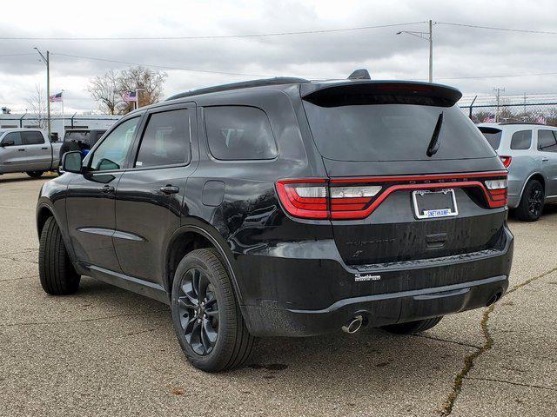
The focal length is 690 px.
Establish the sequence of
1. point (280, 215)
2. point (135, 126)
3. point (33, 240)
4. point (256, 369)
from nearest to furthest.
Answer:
1. point (280, 215)
2. point (256, 369)
3. point (135, 126)
4. point (33, 240)

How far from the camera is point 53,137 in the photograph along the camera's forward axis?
3841 centimetres

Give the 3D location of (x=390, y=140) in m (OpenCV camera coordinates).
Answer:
(0.62, -0.38, 3.84)

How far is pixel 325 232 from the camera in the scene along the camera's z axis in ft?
11.6

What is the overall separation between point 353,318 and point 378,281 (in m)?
0.23

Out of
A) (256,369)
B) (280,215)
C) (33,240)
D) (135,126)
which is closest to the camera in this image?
(280,215)

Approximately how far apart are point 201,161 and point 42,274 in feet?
8.57

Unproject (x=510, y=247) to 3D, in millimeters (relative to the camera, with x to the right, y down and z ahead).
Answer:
(1420, 237, 4211)

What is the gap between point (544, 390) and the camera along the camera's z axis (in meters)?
3.86

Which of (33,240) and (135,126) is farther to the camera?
(33,240)

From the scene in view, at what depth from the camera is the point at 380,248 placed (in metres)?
3.65

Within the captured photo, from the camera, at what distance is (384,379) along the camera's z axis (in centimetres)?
409

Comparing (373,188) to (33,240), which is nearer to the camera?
(373,188)

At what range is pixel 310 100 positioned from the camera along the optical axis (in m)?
3.83

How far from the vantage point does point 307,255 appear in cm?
351

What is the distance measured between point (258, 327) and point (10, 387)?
1.50 metres

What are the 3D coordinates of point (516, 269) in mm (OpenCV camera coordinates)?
(2547, 657, 7359)

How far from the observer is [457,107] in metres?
4.38

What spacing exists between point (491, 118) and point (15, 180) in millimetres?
18306

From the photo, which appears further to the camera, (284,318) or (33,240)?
(33,240)

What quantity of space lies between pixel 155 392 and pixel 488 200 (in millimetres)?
2246

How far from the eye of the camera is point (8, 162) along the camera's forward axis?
914 inches

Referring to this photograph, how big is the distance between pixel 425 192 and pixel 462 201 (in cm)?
31
